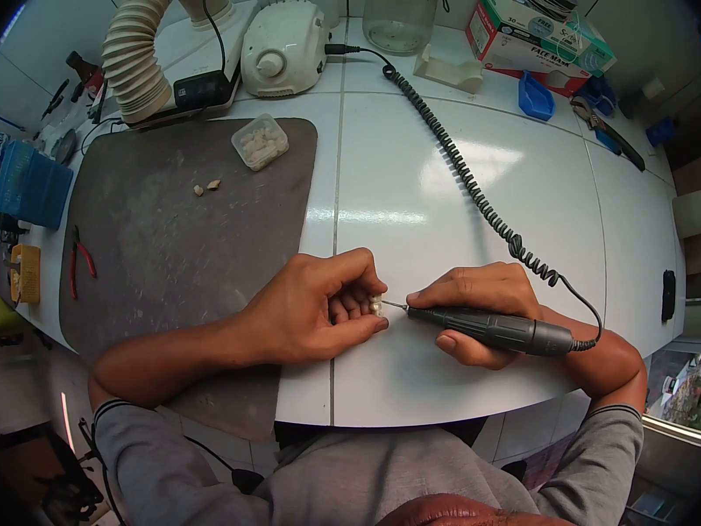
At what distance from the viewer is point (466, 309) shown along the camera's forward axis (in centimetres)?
20.0

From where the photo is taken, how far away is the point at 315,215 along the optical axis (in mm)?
278

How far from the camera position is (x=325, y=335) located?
0.208m

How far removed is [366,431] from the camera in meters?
0.382

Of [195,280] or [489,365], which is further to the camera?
[195,280]

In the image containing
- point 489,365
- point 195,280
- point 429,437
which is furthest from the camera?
point 429,437

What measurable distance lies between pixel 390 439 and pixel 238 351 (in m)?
0.280

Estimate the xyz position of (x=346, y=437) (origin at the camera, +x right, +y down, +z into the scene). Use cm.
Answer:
(-0.8, 27.8, 36.4)

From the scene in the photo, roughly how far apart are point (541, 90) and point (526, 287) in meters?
0.354

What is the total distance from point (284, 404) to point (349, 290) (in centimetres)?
15.0

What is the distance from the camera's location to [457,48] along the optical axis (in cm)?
30.1

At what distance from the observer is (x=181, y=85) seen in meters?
0.231

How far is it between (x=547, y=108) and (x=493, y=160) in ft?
0.574

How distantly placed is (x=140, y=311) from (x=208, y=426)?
171 mm

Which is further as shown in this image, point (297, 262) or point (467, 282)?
point (297, 262)

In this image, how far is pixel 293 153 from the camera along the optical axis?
28.0cm

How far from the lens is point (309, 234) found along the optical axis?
0.276 meters

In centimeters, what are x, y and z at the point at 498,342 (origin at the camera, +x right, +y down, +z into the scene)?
(11.4, 6.3, 18.0)

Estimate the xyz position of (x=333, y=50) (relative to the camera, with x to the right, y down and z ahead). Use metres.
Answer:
(-0.024, -0.274, 0.268)

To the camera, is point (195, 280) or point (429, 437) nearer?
point (195, 280)

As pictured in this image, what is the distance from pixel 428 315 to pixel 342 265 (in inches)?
3.27

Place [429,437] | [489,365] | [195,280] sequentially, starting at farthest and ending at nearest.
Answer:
[429,437], [195,280], [489,365]

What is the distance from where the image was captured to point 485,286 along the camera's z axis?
18.6 cm
